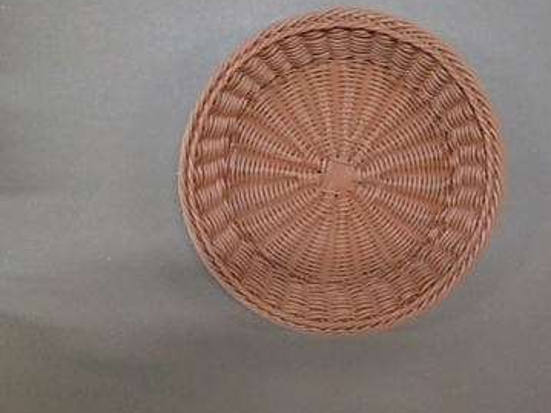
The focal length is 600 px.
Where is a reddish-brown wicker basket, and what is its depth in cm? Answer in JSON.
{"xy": [341, 172], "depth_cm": 57.7}
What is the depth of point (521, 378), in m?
0.636
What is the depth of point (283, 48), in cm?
52.9
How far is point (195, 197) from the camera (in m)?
0.549
